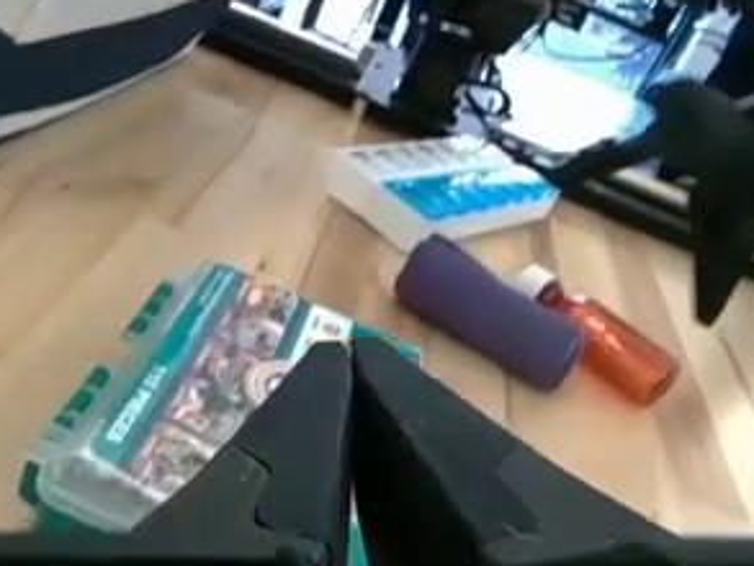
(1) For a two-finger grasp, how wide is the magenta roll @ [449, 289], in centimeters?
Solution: Approximately 3.9 cm
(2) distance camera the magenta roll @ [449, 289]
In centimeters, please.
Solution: Approximately 47.8 cm
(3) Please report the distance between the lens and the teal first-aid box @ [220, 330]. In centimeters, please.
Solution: Approximately 33.0 cm
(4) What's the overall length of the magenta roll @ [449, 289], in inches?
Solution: Approximately 4.3 in
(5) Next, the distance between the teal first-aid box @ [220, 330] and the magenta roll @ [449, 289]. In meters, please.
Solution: Approximately 0.190 m
